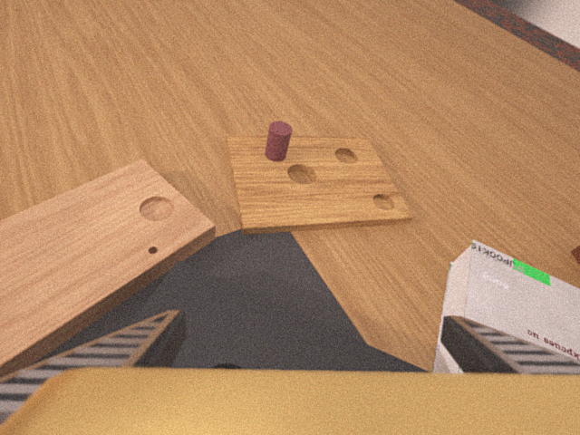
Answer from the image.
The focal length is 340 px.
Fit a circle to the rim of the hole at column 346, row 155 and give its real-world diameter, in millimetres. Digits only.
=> 26
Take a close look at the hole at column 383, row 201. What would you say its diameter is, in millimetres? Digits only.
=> 22
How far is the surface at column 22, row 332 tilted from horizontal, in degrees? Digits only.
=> 0
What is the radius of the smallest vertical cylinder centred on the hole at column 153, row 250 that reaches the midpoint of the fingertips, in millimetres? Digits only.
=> 126
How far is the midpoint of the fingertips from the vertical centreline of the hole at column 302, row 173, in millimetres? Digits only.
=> 206
